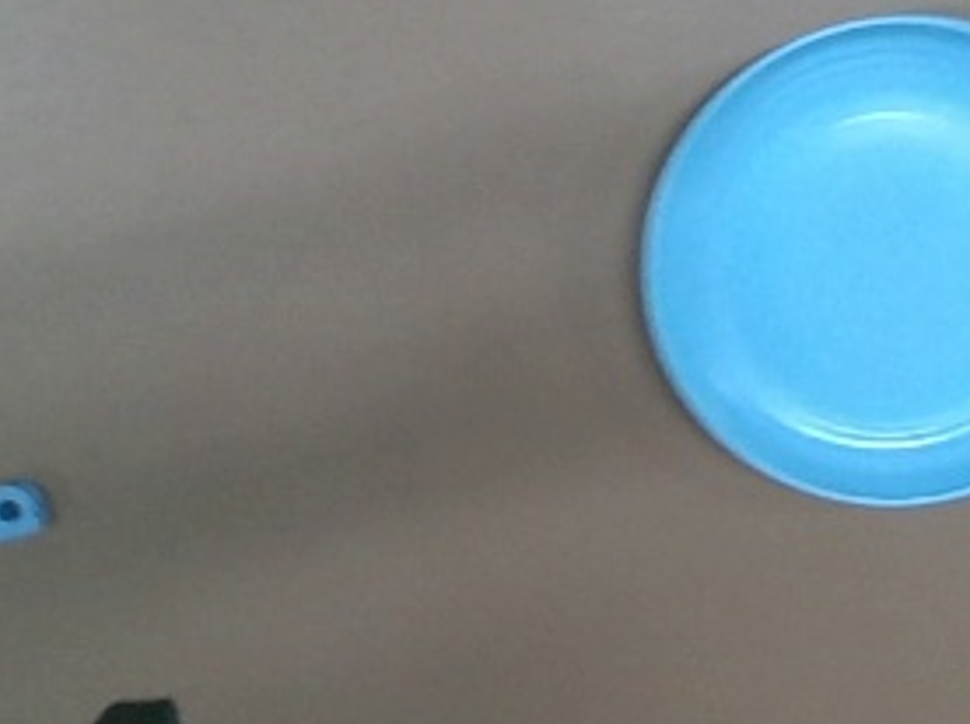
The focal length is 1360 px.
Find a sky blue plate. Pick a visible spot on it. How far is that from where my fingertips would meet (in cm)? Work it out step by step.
Where the fingertips would meet: at (587, 715), depth ~ 16.4 cm
Sky blue plate: at (898, 278), depth ~ 55.3 cm
Ahead = object depth - fingertip depth = 55.3 - 16.4 = 38.9 cm
Right of the fingertips ~ 10.1 cm
Down from the fingertips ~ -3.7 cm
Distance = sqrt(ahead**2 + right**2 + down**2) = sqrt(38.9**2 + 10.1**2 + (-3.7)**2) = 40.4 cm
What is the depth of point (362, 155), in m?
0.553
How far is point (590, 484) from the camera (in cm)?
57.8
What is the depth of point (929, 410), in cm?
56.2
